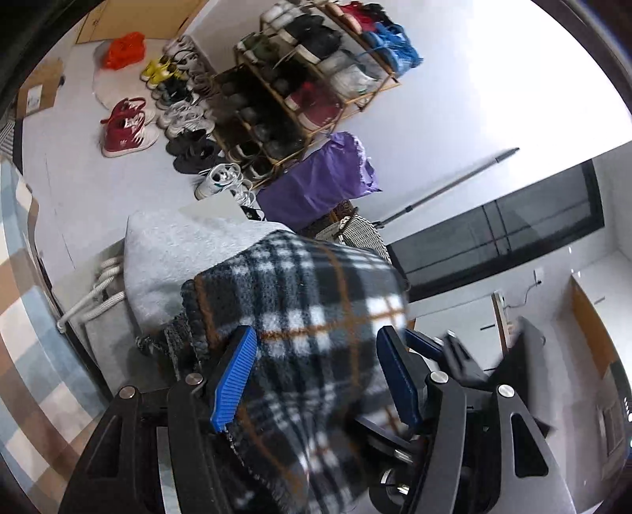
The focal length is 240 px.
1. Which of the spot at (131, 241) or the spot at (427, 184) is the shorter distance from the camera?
spot at (131, 241)
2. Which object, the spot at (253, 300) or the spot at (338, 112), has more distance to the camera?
spot at (338, 112)
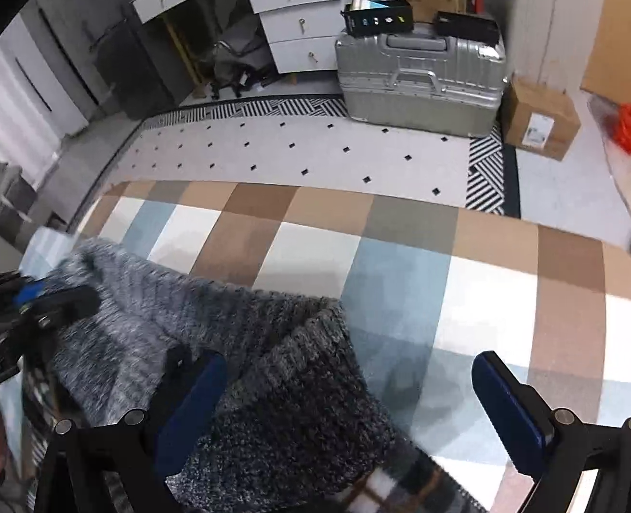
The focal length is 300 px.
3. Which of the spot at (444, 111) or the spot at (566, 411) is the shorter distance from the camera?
spot at (566, 411)
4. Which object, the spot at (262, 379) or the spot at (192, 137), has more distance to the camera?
spot at (192, 137)
